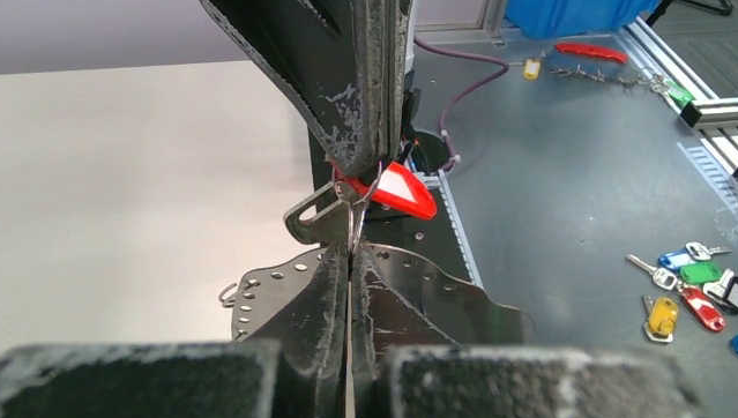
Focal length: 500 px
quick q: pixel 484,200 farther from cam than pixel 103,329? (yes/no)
Yes
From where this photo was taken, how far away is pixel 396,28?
Depth: 12.8 centimetres.
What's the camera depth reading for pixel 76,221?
Roughly 55.6 centimetres from the viewpoint.
